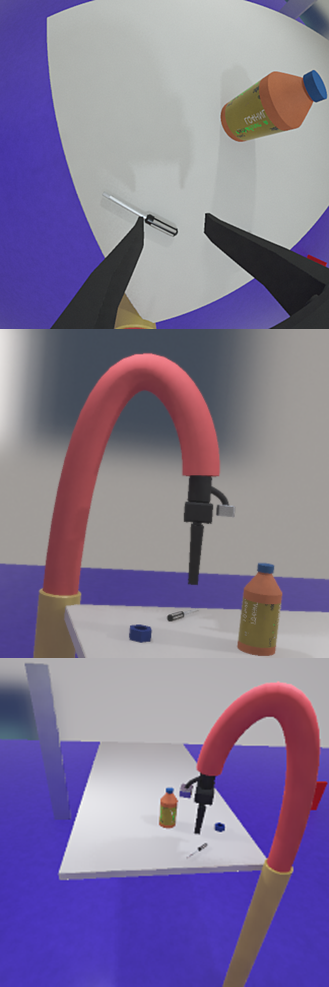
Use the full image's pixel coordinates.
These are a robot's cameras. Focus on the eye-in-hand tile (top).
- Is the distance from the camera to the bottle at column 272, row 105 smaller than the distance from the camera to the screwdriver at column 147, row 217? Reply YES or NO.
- YES.
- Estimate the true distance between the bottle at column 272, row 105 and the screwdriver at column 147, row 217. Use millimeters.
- 199mm.
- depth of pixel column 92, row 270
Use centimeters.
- 93.2cm.
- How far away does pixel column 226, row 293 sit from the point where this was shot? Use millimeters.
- 241mm.
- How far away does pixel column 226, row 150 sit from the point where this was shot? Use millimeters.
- 241mm.
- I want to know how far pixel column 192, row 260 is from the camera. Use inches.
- 9.0in.
